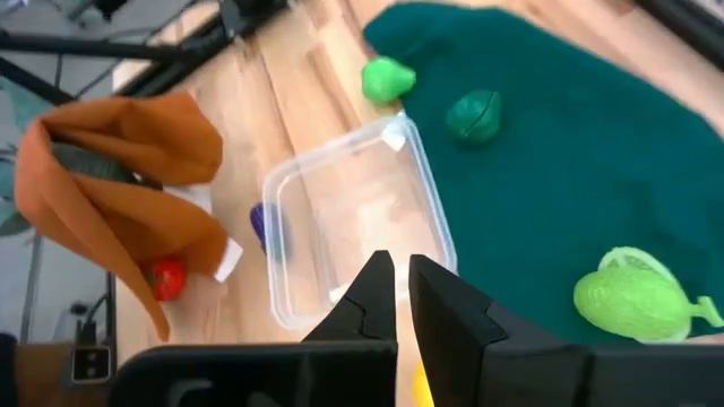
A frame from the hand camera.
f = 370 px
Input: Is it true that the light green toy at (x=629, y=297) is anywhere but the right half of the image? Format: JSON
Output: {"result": "no"}
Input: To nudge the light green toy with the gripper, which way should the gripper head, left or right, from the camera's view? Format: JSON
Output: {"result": "right"}
